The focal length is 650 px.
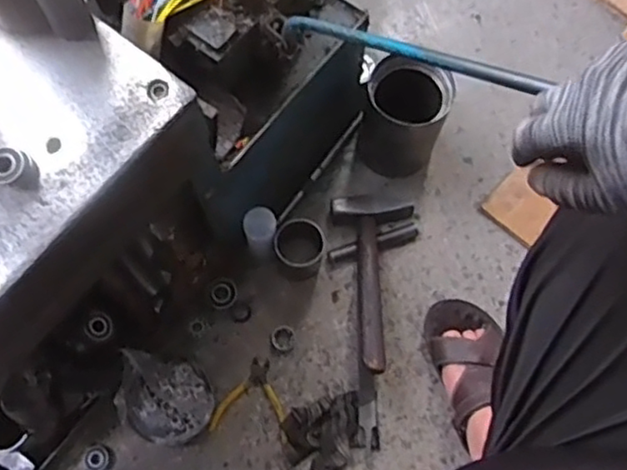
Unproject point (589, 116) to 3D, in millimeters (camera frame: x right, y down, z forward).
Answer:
(151, -65, 361)

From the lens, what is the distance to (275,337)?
3.104ft

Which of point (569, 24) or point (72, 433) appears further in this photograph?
point (569, 24)

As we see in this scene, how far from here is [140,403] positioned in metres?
0.880

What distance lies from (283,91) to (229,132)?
0.087 metres

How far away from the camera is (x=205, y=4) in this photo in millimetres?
706

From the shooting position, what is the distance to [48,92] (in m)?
0.582

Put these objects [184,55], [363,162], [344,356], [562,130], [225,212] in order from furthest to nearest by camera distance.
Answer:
[363,162], [344,356], [225,212], [184,55], [562,130]

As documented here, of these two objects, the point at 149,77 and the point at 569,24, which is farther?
the point at 569,24

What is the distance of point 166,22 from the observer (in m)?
0.690

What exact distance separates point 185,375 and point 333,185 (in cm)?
37.1

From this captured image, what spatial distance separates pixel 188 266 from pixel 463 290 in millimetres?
410

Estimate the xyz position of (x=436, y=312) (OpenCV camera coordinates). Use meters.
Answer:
(0.178, 0.113, 0.949)

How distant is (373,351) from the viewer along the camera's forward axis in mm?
865

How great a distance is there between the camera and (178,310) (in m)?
0.929

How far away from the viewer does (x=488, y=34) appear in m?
1.134

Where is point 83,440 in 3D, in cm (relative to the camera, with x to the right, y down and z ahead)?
(-31.8, 28.4, 88.6)

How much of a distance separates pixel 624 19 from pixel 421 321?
25.50 inches

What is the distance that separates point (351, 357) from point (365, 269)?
129 mm

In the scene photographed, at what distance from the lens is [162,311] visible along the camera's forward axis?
0.915m

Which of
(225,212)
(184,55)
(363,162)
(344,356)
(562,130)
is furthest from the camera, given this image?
(363,162)

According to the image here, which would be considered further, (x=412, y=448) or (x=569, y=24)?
(x=569, y=24)

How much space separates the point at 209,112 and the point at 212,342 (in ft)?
1.278
